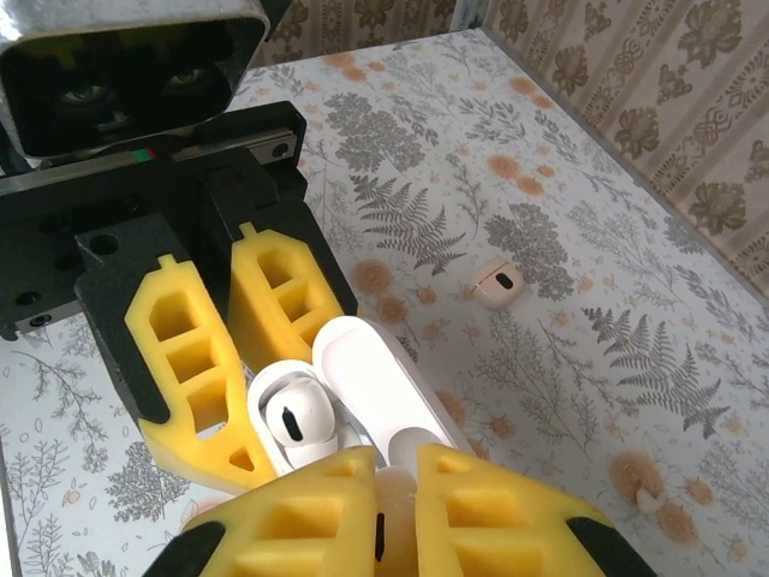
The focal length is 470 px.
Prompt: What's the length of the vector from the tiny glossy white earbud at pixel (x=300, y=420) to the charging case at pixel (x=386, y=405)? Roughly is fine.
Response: 2 centimetres

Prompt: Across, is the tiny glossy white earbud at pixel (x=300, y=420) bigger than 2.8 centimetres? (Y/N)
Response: N

